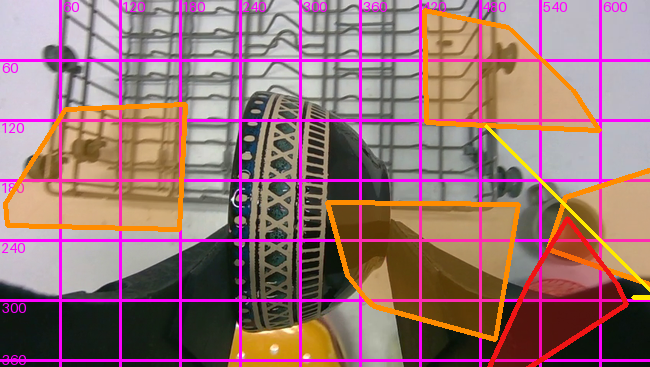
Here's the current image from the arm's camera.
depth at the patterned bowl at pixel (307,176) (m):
0.11
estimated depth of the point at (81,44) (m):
0.45
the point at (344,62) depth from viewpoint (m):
0.41
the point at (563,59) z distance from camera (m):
0.39
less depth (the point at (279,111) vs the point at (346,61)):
point at (279,111)
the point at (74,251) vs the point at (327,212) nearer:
point at (327,212)
